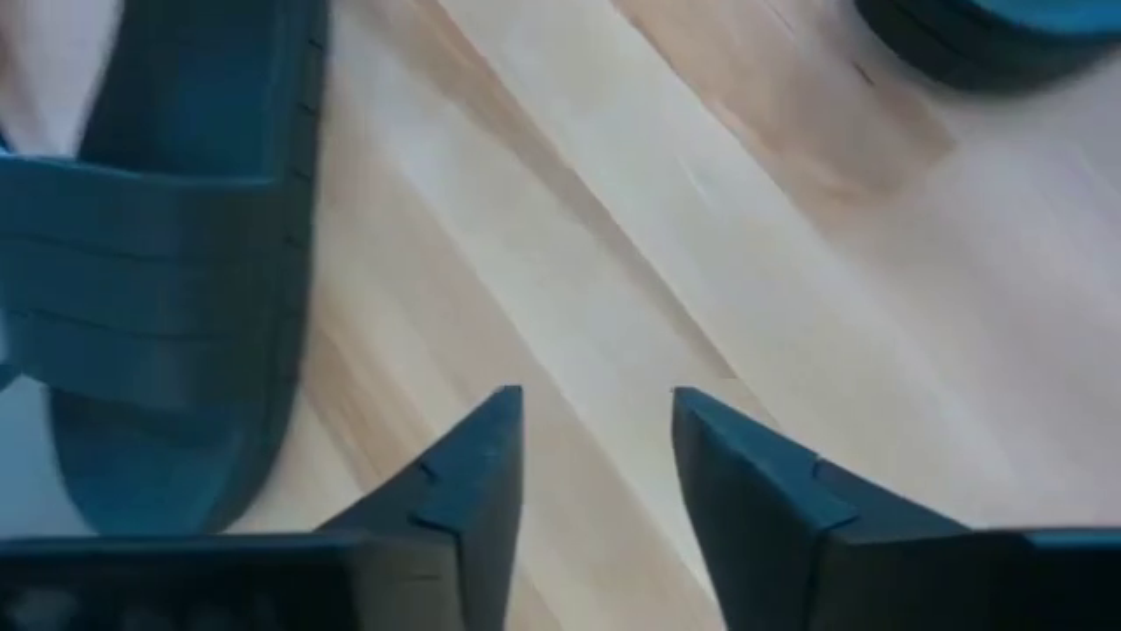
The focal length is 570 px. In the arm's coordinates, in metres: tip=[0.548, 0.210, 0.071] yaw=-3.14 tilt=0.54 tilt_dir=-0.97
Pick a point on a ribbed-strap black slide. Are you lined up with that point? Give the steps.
Ribbed-strap black slide: pixel (174, 263)
Where the gripper would land: (667, 395)
Offset right in the picture ≈ -0.122 m
Offset up in the picture ≈ 0.035 m
Picture right, in the arm's axes = (cos(yaw), sin(yaw)) = (cos(-3.14), sin(-3.14)) = (-1.000, -0.002)
Picture up, in the arm's axes = (-sin(yaw), cos(yaw)) = (0.002, -1.000)
Move = offset right × picture right + offset up × picture up = -0.122 × (-1.000, -0.002) + 0.035 × (0.002, -1.000) = (0.122, -0.035) m
Target = tip + move = (0.548, 0.210) + (0.122, -0.035) = (0.670, 0.175) m
Length of the move = √(0.122² + (-0.035)²) = 0.127 m
Lined up (within 0.02 m)? 0.127 ≥ 0.02, so no
